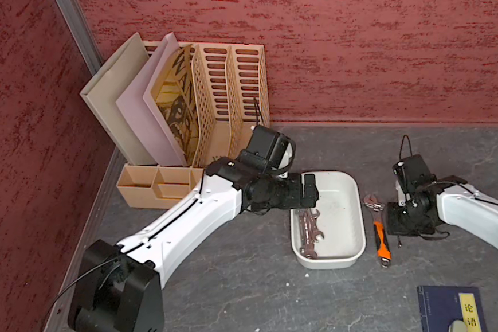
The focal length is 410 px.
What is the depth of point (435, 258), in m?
0.965
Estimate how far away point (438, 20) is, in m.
1.001
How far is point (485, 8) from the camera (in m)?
0.978
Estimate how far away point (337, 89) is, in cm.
117.2
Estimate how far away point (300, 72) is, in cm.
112.2
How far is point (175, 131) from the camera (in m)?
0.989
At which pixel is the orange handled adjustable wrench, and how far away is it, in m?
(384, 254), 0.961 m
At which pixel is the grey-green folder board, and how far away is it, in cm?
(102, 96), 89.0 cm
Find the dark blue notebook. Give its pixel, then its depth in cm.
(440, 307), 88.8 cm
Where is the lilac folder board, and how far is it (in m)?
(134, 108), 0.909 m
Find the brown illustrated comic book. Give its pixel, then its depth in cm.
(179, 92), 101.1 cm
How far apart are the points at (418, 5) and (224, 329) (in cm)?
84.4
